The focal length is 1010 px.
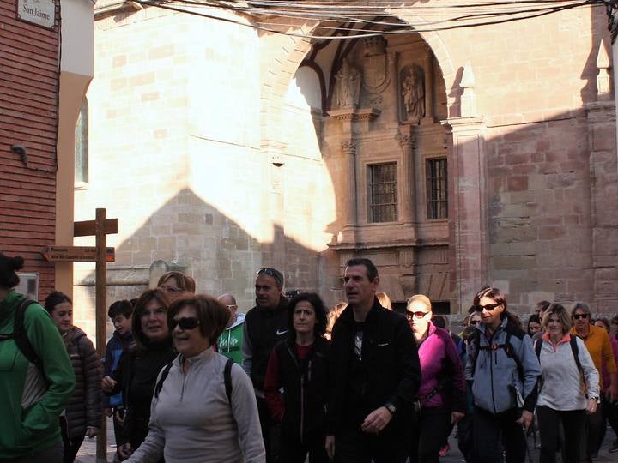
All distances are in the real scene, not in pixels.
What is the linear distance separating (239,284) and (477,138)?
5980 millimetres

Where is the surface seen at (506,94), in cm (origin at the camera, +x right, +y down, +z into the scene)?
(397, -275, 2036)

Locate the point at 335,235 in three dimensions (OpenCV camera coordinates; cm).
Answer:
(65, 10, 2520)

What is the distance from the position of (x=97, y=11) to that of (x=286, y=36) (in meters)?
4.29

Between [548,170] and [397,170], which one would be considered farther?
[397,170]

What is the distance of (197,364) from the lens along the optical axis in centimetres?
454

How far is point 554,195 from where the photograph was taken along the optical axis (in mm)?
19784

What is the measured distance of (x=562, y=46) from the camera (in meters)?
19.7

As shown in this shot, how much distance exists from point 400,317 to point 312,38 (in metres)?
16.4

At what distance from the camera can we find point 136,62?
22.2 m

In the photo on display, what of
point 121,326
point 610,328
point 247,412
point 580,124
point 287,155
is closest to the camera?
point 247,412

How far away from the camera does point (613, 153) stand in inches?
753

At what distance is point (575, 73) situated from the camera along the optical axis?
19588 millimetres

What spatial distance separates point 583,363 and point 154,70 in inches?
591

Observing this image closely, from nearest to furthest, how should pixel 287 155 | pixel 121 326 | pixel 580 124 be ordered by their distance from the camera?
pixel 121 326 < pixel 580 124 < pixel 287 155

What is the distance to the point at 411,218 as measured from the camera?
80.5 feet

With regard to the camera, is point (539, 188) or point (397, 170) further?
point (397, 170)

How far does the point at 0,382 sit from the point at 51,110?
19.8ft

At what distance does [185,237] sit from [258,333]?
537 inches

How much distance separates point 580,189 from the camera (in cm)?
1953

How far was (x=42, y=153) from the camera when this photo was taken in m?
10.1

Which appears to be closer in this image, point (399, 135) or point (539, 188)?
point (539, 188)

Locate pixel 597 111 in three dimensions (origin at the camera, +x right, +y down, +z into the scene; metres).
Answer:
(5.47, -2.29, 19.24)
